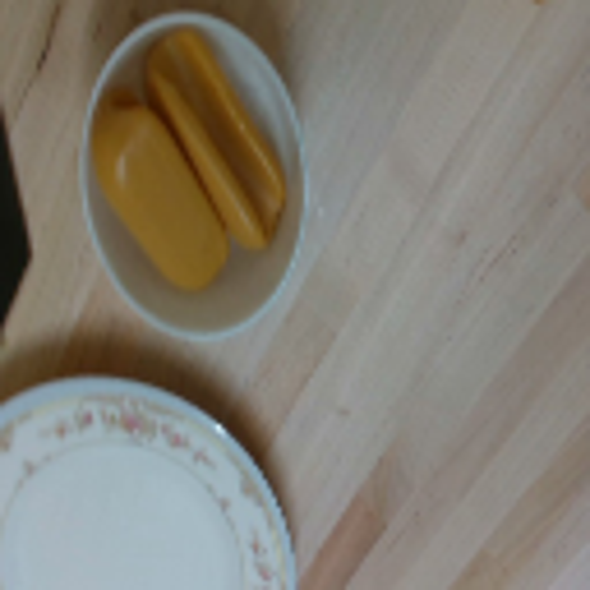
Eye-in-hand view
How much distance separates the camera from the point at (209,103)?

304 mm.

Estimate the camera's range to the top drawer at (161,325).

No top drawer in this image.

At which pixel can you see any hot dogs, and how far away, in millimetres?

(191,163), 304 mm

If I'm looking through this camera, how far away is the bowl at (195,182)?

301 mm.

